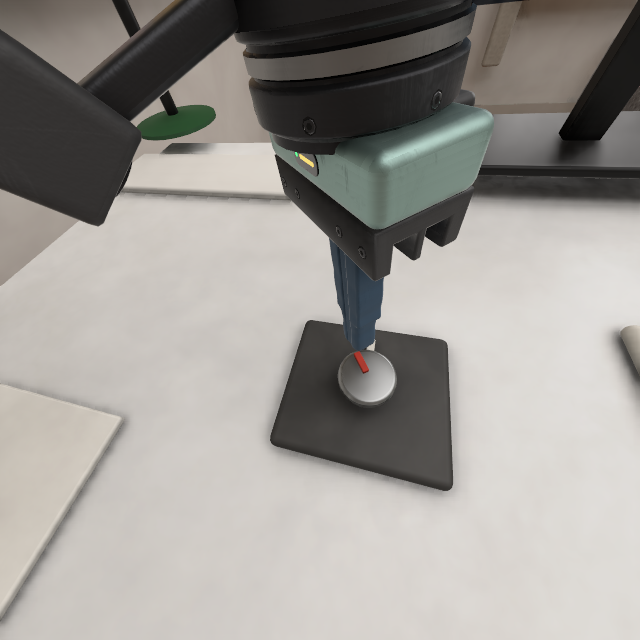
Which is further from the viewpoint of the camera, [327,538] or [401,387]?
[401,387]

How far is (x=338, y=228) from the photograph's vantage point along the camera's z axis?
0.091 metres

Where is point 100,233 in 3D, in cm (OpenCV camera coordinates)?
(-41.0, -16.2, 46.3)

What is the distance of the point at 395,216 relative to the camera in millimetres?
69

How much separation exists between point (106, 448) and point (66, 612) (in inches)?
4.41

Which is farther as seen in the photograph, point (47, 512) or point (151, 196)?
point (151, 196)

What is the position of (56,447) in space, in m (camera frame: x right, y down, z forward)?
(-0.262, 0.127, 0.246)

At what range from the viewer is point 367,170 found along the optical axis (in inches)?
2.38

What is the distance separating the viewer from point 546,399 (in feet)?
0.775

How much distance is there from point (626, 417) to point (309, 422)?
0.284m

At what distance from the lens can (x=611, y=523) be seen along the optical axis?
185mm

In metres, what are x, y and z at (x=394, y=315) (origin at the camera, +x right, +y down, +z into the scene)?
(0.091, -0.006, 0.304)

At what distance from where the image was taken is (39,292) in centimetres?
38.8

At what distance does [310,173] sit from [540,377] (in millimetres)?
295

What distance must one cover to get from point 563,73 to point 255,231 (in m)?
3.140

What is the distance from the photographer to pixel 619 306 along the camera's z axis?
0.282 metres

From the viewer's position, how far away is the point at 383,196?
0.063 meters

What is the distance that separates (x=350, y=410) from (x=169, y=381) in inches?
8.16

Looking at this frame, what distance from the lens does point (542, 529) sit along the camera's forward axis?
0.187m

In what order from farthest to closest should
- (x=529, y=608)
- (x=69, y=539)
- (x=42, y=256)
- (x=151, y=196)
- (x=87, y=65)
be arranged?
(x=87, y=65), (x=151, y=196), (x=42, y=256), (x=69, y=539), (x=529, y=608)

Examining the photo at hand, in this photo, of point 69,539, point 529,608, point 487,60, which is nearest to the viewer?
point 529,608

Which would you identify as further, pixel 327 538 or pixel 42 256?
pixel 42 256

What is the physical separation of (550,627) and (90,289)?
1.973ft
